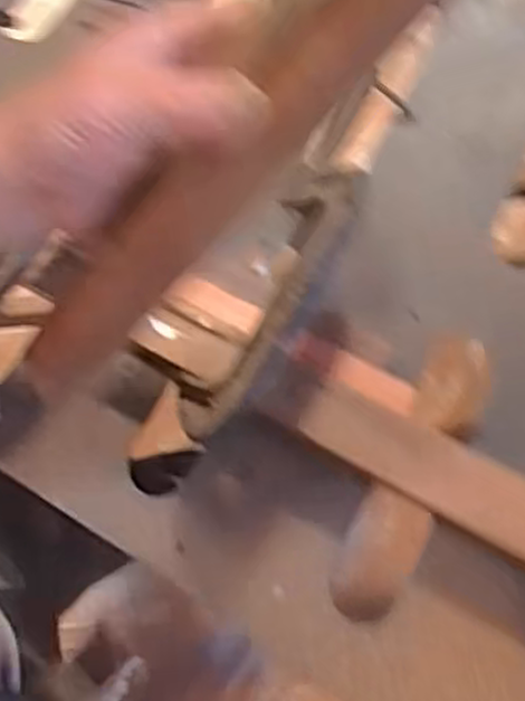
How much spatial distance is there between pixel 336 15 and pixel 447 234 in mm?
350

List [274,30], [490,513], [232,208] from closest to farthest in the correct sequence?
[274,30]
[232,208]
[490,513]

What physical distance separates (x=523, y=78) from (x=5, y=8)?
1.429 feet

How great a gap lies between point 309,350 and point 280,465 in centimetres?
7.4

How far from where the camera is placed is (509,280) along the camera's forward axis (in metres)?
0.595

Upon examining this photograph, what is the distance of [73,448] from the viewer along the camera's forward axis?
1.861 ft

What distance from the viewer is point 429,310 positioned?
586 millimetres

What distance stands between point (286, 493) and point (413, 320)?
0.147 metres

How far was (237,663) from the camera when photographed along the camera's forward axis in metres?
1.281

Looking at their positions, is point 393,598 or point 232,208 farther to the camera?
point 393,598

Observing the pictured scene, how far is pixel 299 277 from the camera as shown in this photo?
1.645ft

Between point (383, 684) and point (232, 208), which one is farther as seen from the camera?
point (383, 684)

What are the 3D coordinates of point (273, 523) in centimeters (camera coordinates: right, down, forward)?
(0.7, 10.2, 54.1)

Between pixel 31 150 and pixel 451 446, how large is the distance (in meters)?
0.314

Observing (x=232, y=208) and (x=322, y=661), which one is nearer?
(x=232, y=208)

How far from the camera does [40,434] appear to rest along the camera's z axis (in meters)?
0.570

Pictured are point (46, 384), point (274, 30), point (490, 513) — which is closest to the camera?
point (274, 30)

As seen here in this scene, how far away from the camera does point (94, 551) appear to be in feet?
3.423

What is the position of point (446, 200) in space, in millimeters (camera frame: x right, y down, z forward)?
(136, -112, 604)

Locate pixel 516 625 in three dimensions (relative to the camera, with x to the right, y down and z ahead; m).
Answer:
(0.146, 0.152, 0.513)

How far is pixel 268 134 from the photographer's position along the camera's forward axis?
0.966 feet

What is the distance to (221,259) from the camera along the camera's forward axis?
0.563 metres
